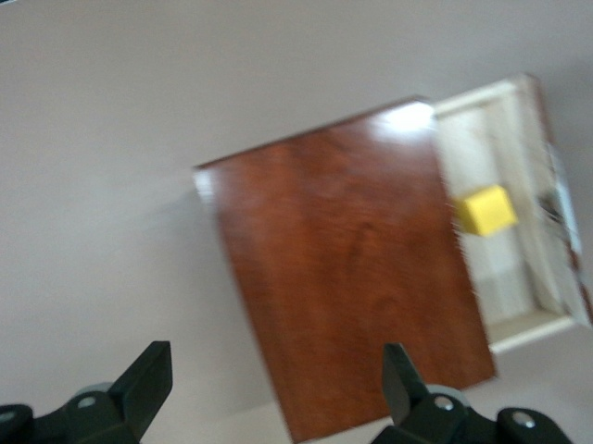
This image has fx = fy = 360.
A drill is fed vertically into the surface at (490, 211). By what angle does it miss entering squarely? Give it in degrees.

2°

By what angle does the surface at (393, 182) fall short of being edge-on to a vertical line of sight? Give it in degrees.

90°

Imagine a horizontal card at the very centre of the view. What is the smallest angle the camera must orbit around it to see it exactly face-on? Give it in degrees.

5°

